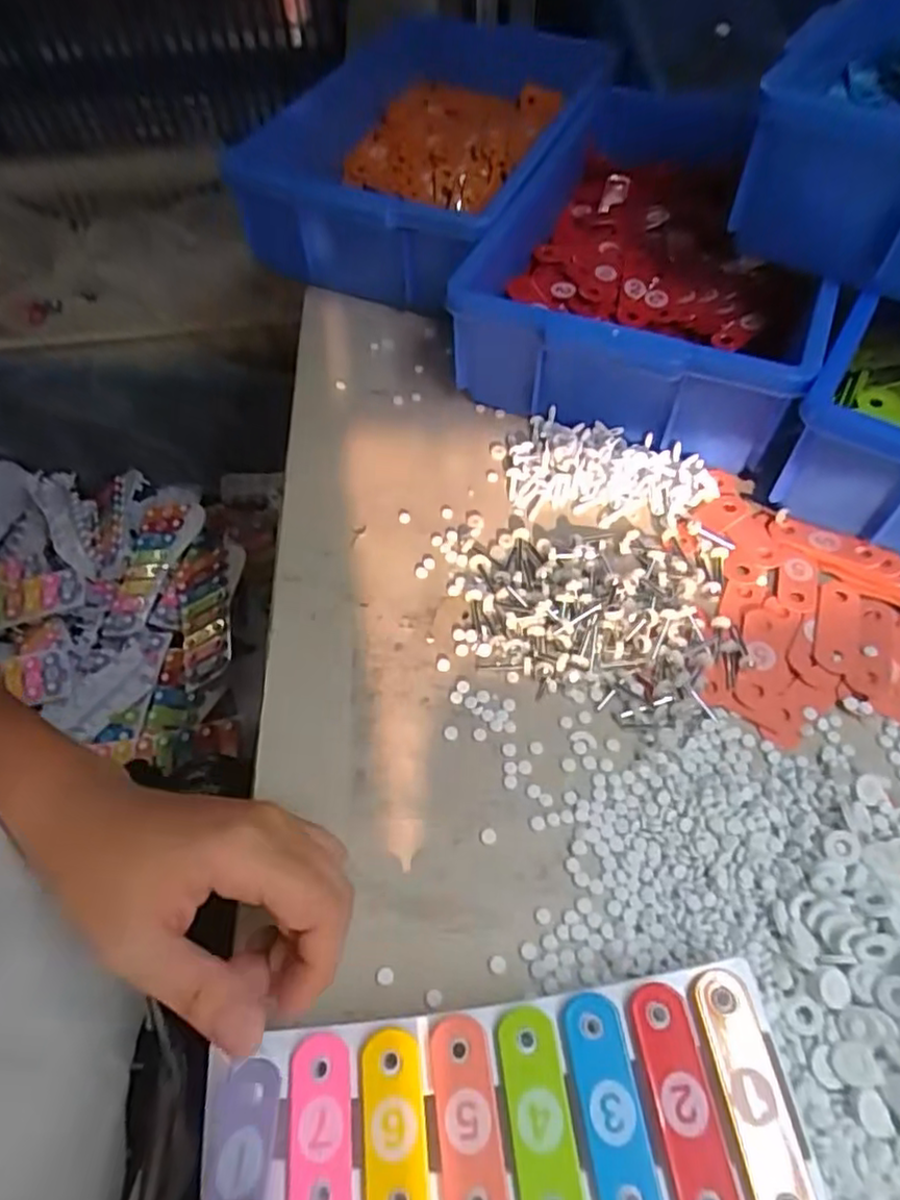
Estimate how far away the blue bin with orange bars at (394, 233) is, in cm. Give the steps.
Edges: (254, 253), (609, 51)
Physical size ~ 36.2 cm
Size in the image = sqrt((609 - 254)**2 + (253 - 51)**2) = 408 px
Focal length ~ 680 px
Depth = focal length * physical size / size in the image = 680 * 36.2 / 408 = 60.3 cm
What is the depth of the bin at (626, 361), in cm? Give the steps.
Edges: (447, 291), (838, 291)
Physical size ~ 31.6 cm
Size in the image = 838 - 447 = 391 px
Depth = focal length * physical size / size in the image = 680 * 31.6 / 391 = 55.0 cm
